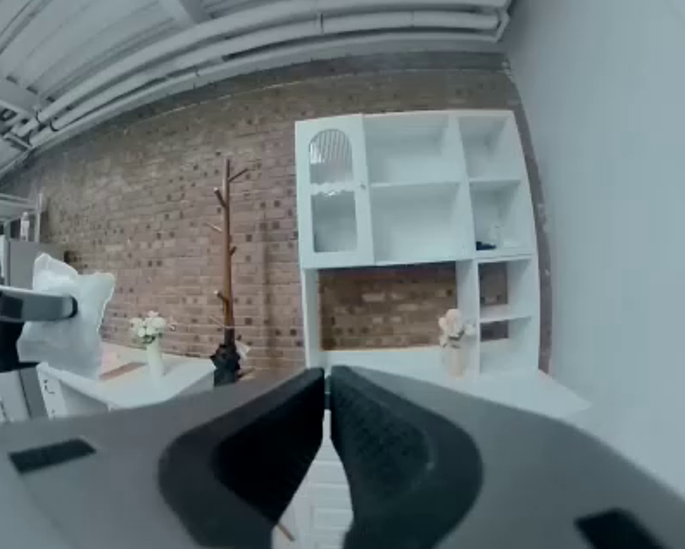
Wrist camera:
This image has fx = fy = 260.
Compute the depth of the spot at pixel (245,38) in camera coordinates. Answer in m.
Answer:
1.04 m
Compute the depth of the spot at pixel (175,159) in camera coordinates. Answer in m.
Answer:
1.41 m
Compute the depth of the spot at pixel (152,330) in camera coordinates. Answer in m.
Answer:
1.05 m
